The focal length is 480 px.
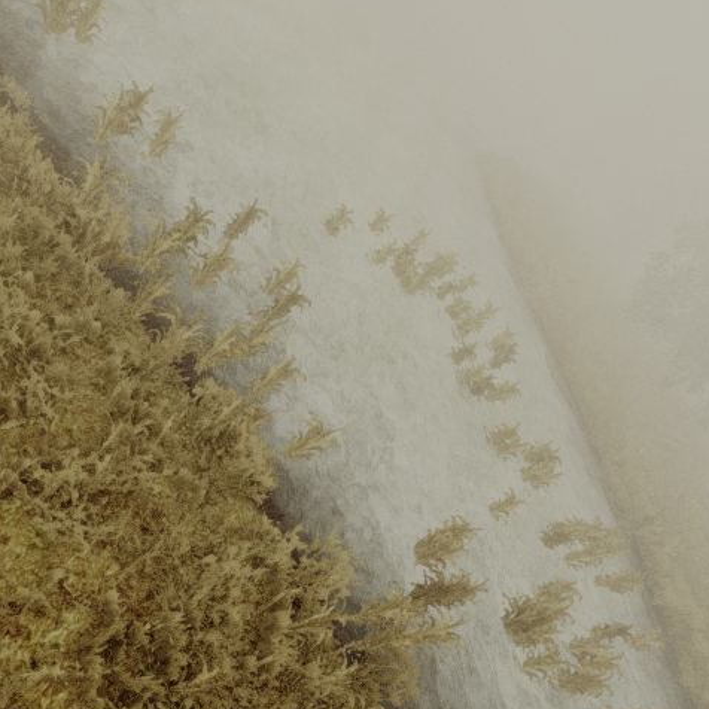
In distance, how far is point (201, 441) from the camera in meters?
4.32

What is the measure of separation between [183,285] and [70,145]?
74.4 inches

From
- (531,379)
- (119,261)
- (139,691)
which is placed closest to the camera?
(139,691)

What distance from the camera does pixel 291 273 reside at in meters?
6.20

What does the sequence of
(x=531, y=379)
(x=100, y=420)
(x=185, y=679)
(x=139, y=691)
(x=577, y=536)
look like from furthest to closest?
(x=531, y=379), (x=577, y=536), (x=100, y=420), (x=185, y=679), (x=139, y=691)

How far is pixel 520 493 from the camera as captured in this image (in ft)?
30.6

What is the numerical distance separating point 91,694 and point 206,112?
811 centimetres

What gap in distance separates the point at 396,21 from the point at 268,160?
24.0 metres

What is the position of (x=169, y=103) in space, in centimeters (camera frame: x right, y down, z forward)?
(-280, -372, 732)

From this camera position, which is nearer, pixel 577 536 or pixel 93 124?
pixel 93 124

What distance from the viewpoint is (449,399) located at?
9.27 meters

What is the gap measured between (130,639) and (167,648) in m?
0.26

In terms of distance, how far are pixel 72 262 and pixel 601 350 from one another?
1994 cm

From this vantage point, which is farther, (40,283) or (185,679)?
(40,283)

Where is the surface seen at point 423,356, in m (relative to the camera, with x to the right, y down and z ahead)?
(1.33, 0.08, 9.43)

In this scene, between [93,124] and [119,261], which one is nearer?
[119,261]

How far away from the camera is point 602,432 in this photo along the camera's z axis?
1416 centimetres

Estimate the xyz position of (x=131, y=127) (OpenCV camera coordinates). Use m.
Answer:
(-2.66, -2.68, 5.78)

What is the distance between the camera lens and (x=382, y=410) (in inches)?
287

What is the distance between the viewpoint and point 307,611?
376 cm

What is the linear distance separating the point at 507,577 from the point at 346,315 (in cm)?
497

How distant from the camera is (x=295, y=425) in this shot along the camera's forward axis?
562 cm

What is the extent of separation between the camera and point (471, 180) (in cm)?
1976
